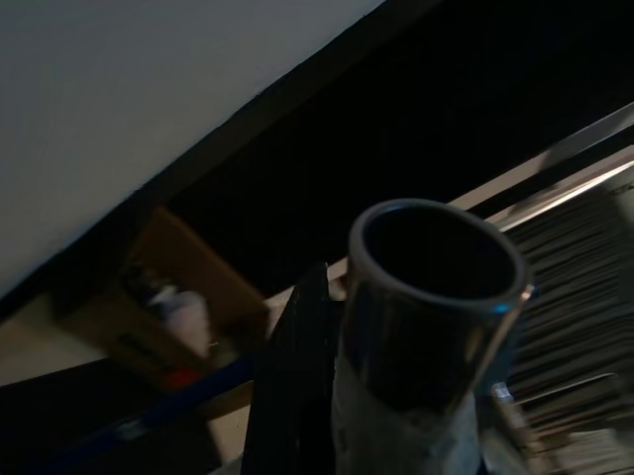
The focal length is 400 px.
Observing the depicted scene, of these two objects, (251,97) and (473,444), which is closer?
(473,444)

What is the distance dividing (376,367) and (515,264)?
0.027 m

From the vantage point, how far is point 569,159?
1002mm

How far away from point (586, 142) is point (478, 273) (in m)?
1.114

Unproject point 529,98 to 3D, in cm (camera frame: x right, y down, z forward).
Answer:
(45.2, -29.7, 83.0)

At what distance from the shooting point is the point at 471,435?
0.211 ft

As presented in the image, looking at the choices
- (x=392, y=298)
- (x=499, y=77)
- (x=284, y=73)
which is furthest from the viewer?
(x=499, y=77)

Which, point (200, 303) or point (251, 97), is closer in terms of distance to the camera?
point (251, 97)

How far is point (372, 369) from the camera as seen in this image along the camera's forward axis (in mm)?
61

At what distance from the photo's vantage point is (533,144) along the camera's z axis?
0.873m

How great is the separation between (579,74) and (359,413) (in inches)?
39.36

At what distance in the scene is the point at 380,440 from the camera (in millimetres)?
63

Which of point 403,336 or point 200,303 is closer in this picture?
point 403,336

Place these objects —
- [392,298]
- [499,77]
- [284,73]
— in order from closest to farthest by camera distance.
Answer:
[392,298], [284,73], [499,77]

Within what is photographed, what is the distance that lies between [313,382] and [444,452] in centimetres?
2.4

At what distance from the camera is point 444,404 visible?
0.060 metres

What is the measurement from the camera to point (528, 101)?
83.2cm

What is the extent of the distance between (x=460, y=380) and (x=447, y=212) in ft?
0.090

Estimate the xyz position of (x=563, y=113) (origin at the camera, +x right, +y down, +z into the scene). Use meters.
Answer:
(0.536, -0.272, 0.849)

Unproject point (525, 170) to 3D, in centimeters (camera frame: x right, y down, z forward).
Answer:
(50.8, -16.4, 95.3)

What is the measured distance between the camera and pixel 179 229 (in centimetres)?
84.9

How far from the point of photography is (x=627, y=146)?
102.5cm

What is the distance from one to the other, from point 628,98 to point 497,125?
0.287 m
